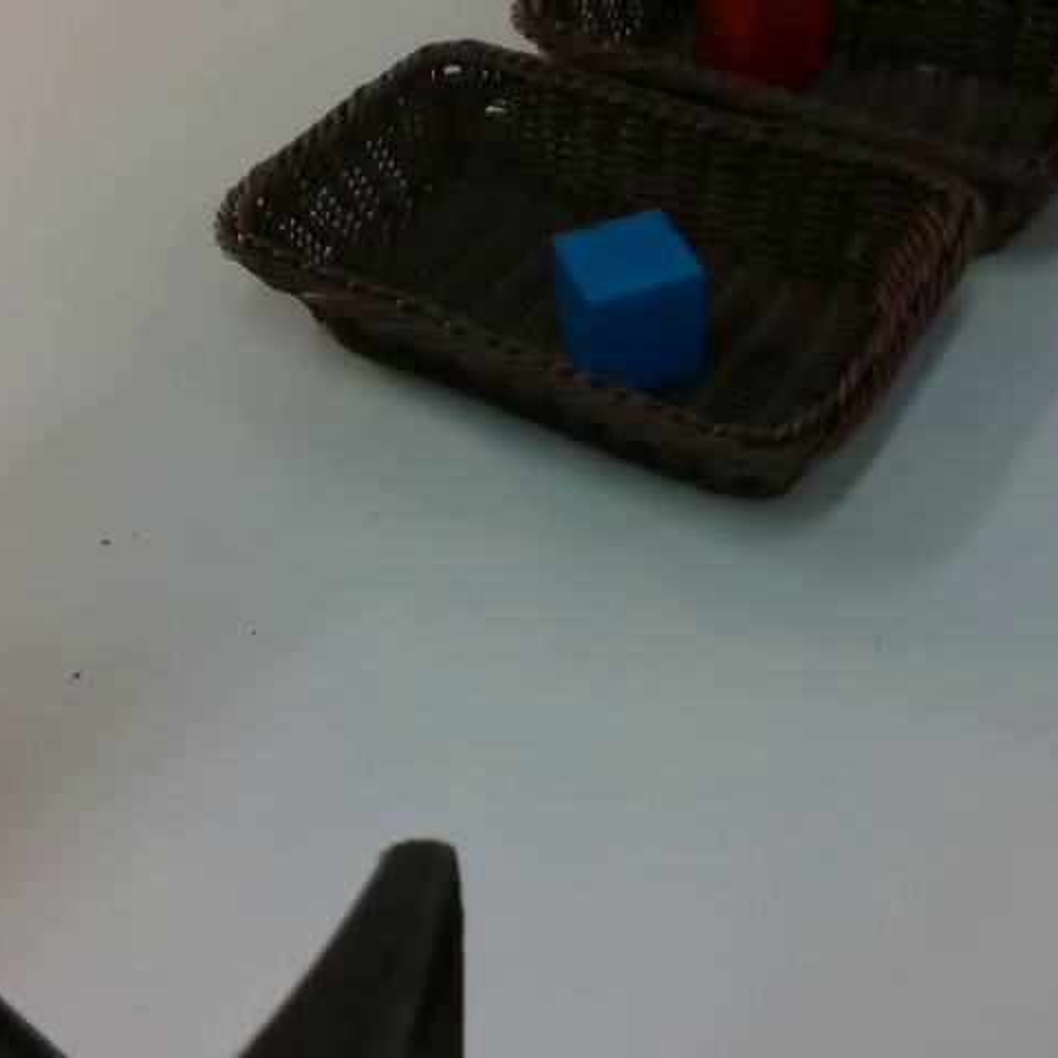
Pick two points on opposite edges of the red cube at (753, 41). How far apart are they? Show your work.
Physical size ≈ 6.8 cm
Edge pixels: (695, 41), (827, 41)
Apparent size = 827 - 695 = 132 px
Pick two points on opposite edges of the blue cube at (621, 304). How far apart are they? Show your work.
Physical size ≈ 6.5 cm
Edge pixels: (558, 317), (707, 288)
Apparent size = sqrt((707 - 558)^2 + (317 - 288)^2) = 152 px
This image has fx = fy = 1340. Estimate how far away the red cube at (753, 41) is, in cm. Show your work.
Distance from the camera = focal length * physical size / apparent size = 1340 * 6.8 / 132 = 69.0 cm
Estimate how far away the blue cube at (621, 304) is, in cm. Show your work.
Distance from the camera = focal length * physical size / apparent size = 1340 * 6.5 / 152 = 57.3 cm
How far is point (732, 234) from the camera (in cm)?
62.1
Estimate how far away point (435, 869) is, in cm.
10.7
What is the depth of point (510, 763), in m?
0.461
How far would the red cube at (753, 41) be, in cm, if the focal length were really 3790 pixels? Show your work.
Distance from the camera = focal length * physical size / apparent size = 3790 * 6.8 / 132 = 195.2 cm
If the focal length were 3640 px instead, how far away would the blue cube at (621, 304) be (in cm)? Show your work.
Distance from the camera = focal length * physical size / apparent size = 3640 * 6.5 / 152 = 155.7 cm
